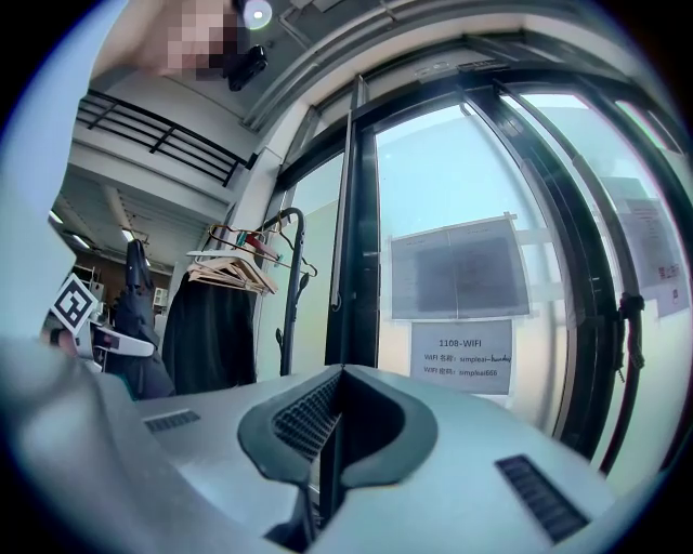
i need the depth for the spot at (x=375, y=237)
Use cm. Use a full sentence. The spot at (x=375, y=237) is at a depth of 63.7 cm.
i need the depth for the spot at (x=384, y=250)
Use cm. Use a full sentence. The spot at (x=384, y=250) is at a depth of 61.2 cm.
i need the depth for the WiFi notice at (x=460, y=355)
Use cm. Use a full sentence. The WiFi notice at (x=460, y=355) is at a depth of 38.1 cm.
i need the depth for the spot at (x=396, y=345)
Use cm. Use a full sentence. The spot at (x=396, y=345) is at a depth of 50.1 cm.
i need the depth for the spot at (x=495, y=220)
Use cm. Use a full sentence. The spot at (x=495, y=220) is at a depth of 39.5 cm.
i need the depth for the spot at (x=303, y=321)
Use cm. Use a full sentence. The spot at (x=303, y=321) is at a depth of 79.5 cm.
